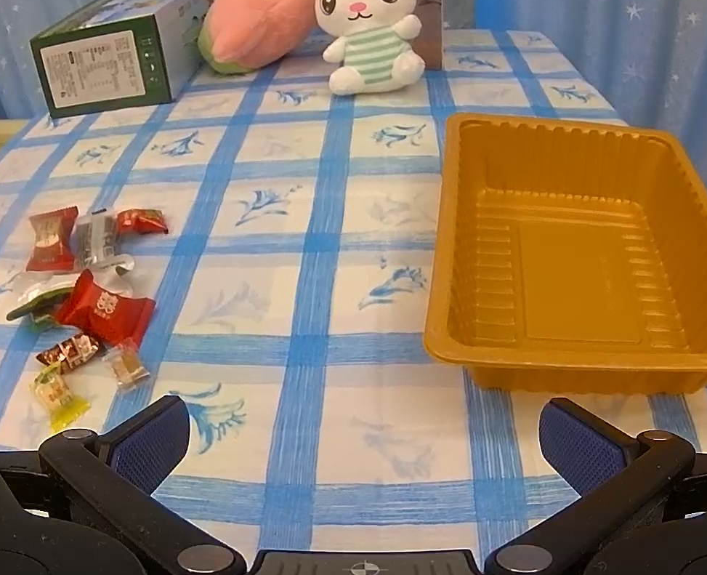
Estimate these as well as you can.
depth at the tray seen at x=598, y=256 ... 41.5 cm.
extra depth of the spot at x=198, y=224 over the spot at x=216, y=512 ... 19.3 cm.
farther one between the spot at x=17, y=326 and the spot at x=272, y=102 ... The spot at x=272, y=102.
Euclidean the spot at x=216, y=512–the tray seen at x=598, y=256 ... 34.2 cm.
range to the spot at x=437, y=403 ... 33.2 cm.
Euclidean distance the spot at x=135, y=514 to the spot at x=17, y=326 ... 42.3 cm.
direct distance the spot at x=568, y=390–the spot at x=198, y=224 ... 34.1 cm.
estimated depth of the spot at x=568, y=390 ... 31.9 cm.
